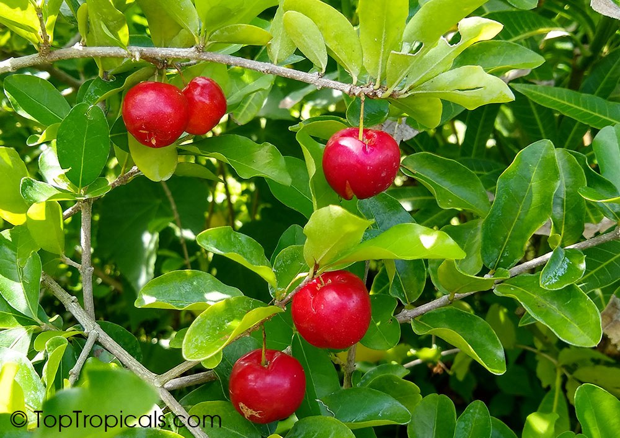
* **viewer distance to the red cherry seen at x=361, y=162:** 0.253 m.
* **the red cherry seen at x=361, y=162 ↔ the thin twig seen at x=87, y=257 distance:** 0.095 m.
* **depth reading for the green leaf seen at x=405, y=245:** 0.229 m.
